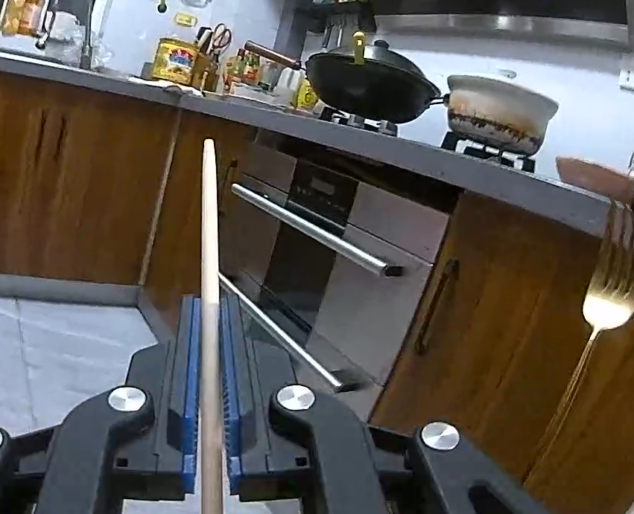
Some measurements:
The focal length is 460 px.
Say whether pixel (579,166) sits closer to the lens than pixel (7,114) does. yes
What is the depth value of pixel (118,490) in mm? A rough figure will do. 63 millimeters
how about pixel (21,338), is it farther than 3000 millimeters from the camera no
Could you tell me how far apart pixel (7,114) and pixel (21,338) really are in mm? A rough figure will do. 674 millimeters
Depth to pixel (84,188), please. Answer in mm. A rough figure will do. 1297 millimeters
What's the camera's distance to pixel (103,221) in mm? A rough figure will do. 1377 millimeters
